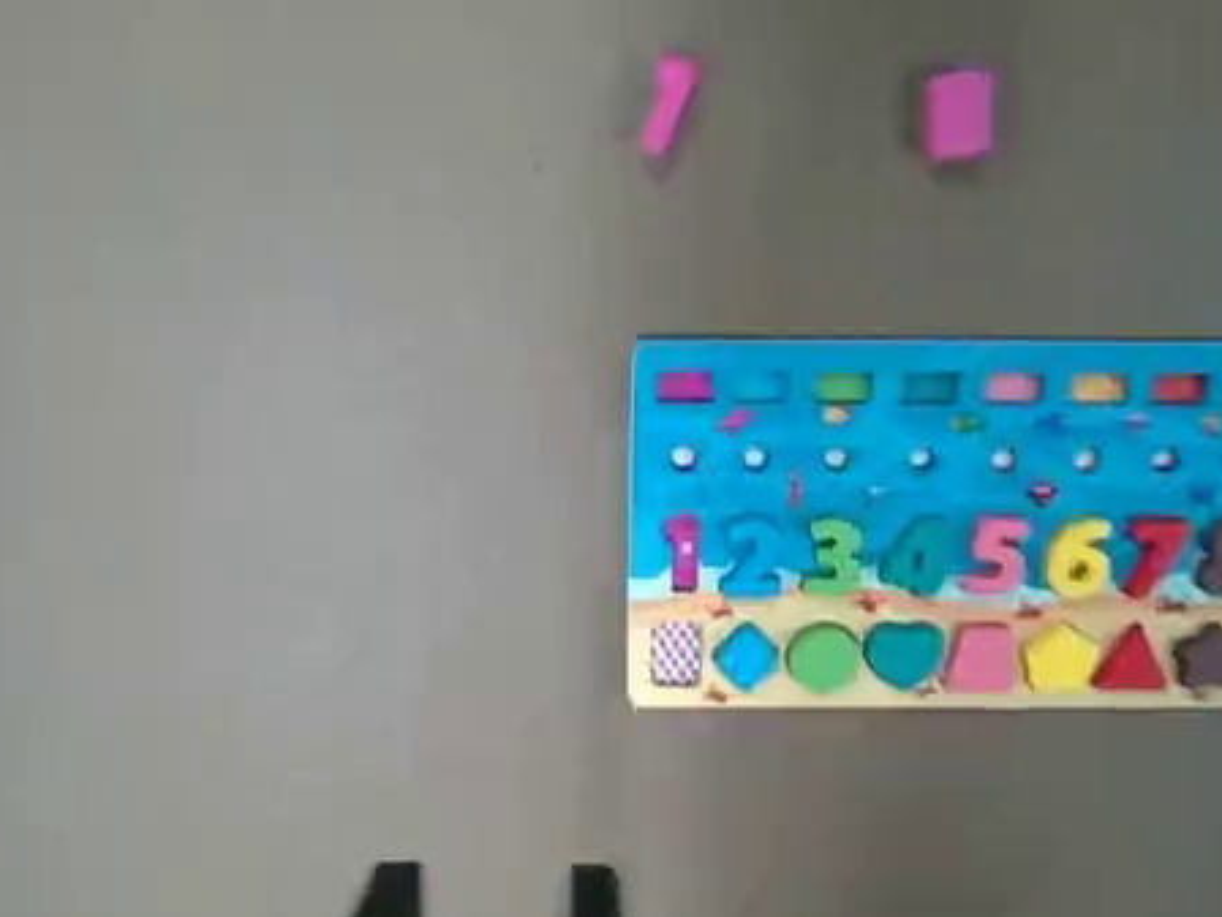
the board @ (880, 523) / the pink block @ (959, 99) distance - 7.2 inches.
